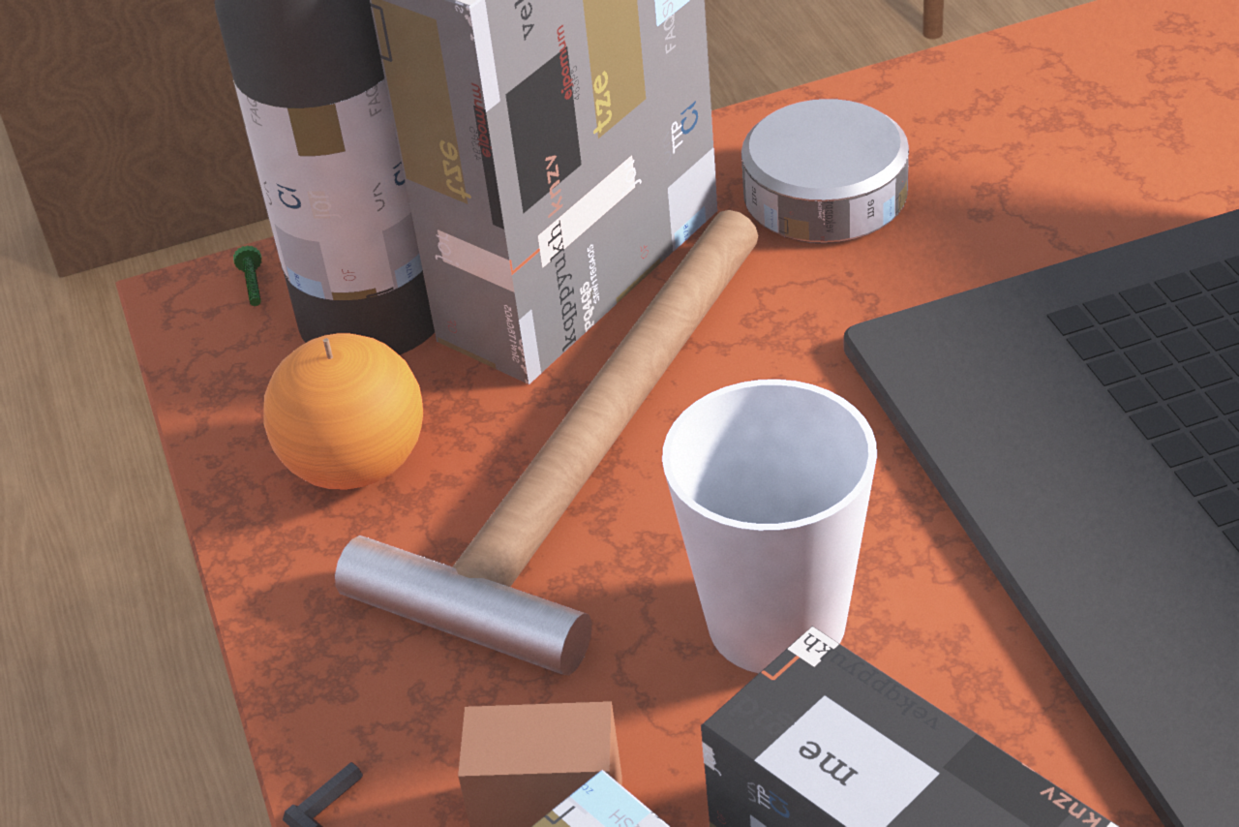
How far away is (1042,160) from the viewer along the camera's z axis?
1.038 meters

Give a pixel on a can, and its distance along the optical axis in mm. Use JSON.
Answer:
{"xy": [825, 170], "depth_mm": 989}

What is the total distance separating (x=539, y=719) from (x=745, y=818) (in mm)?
87

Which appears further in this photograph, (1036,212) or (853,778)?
(1036,212)

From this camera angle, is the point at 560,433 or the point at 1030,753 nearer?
the point at 1030,753

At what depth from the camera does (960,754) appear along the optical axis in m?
0.672

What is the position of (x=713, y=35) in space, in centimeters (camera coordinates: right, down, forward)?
(13.6, -54.4, 284.0)

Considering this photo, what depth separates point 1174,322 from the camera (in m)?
0.919

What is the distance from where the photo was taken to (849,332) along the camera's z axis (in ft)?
3.065

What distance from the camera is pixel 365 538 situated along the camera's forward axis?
84.6cm

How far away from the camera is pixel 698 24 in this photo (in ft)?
3.104

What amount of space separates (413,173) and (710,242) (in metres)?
0.159

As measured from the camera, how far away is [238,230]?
2.597m

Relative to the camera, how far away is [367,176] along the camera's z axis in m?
0.896

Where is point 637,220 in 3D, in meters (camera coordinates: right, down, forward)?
(0.009, -0.095, 0.968)

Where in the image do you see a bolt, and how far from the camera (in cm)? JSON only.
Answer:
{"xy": [249, 265], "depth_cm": 101.4}

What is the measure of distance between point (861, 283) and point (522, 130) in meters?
0.208

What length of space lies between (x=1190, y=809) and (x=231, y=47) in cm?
50.4

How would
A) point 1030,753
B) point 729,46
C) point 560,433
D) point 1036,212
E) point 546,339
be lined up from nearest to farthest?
1. point 1030,753
2. point 560,433
3. point 546,339
4. point 1036,212
5. point 729,46
